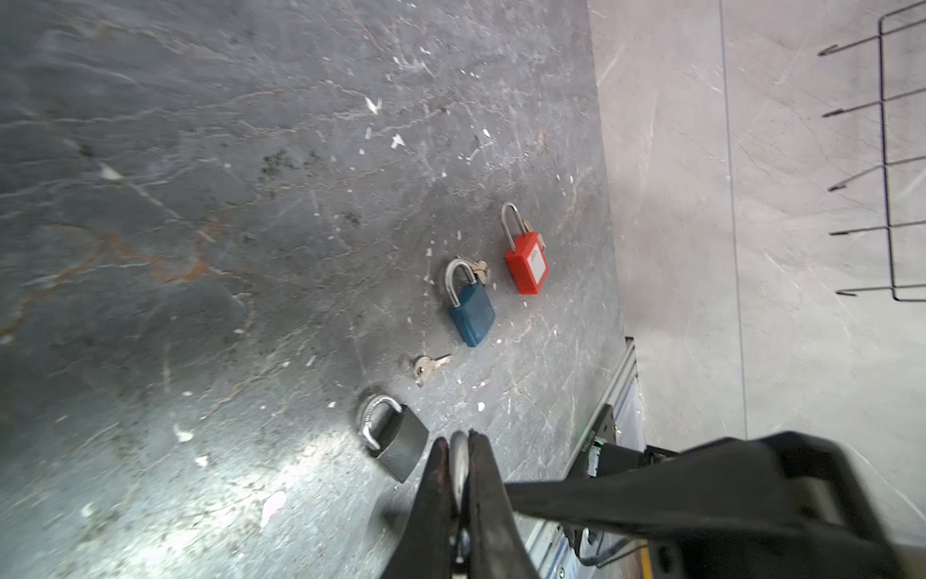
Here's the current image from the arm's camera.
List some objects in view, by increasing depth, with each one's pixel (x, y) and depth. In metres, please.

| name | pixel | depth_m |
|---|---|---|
| black padlock | [400, 442] | 0.190 |
| small metal key | [425, 366] | 0.222 |
| blue padlock | [473, 313] | 0.247 |
| red padlock | [526, 262] | 0.304 |

